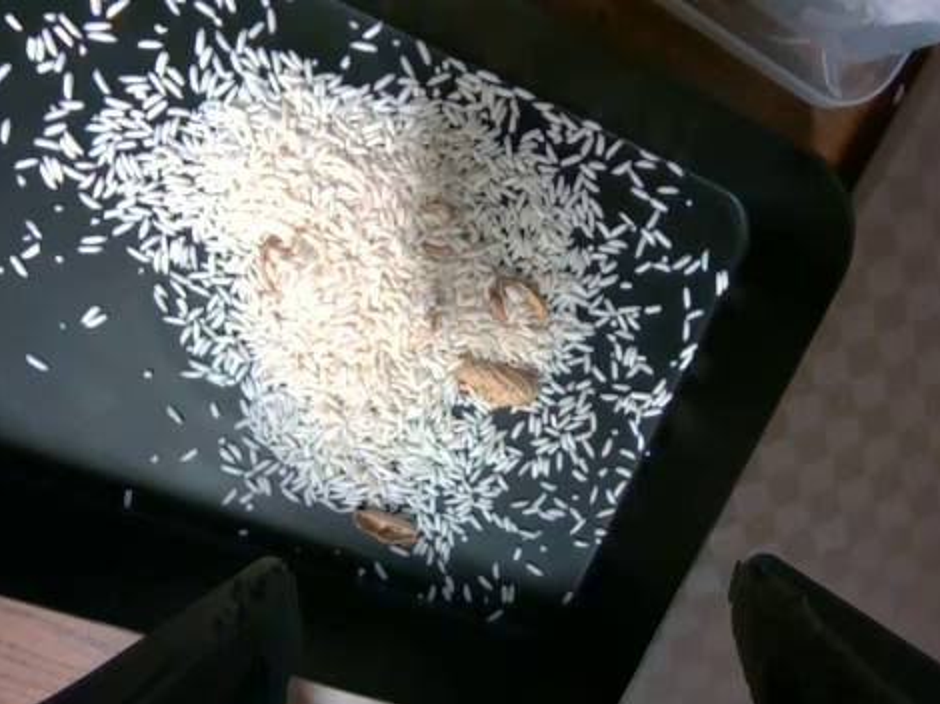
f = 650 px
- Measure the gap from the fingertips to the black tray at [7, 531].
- about 16.5 centimetres
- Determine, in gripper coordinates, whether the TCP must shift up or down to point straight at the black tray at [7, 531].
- down
